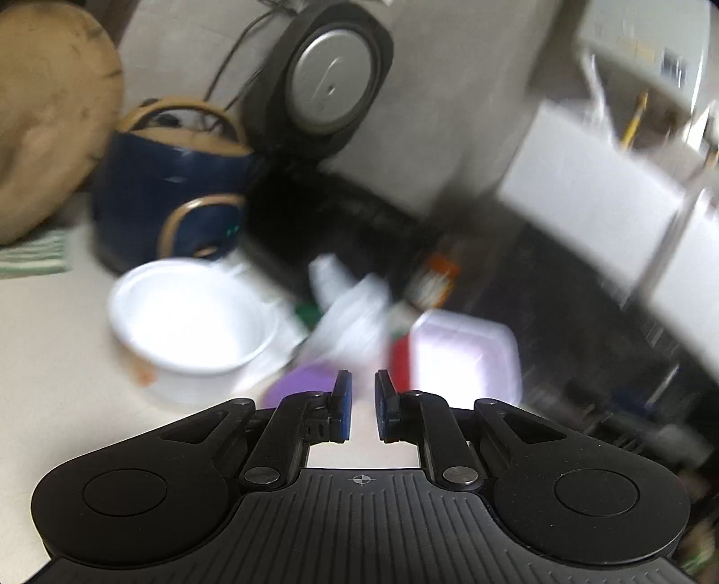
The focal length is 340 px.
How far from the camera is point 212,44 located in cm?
38.7

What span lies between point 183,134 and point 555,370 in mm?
618

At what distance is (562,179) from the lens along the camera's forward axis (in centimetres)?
39.6

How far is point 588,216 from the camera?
0.385 metres

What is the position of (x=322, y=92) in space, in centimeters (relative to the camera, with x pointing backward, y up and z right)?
(-51.9, 36.8, -6.7)

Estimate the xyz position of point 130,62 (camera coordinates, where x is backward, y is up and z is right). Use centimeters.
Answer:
(-30.8, 34.3, -33.7)

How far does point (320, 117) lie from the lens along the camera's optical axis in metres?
0.560

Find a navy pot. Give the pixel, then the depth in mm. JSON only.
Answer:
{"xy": [171, 202], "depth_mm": 296}

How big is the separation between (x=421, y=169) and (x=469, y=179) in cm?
10.8

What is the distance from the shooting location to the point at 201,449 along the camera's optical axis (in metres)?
0.064

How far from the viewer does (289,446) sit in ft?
0.227

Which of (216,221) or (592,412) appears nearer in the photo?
(216,221)

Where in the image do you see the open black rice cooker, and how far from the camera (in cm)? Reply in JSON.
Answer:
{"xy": [324, 81], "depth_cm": 50.3}

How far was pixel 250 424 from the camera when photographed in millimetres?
84

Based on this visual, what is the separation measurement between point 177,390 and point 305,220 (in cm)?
29.8

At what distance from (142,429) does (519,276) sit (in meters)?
0.526

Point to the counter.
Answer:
(50, 351)

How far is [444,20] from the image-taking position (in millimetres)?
580

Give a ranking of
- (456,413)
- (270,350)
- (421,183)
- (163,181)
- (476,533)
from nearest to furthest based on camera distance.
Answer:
(476,533) → (456,413) → (163,181) → (270,350) → (421,183)

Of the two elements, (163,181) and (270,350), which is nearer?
(163,181)
